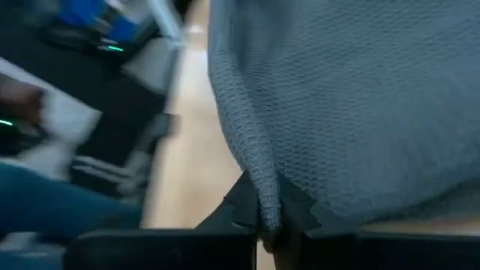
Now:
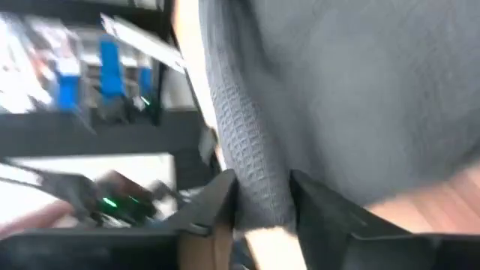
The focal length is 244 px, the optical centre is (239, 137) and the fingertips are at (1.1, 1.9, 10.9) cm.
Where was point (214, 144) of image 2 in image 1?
[165, 132]
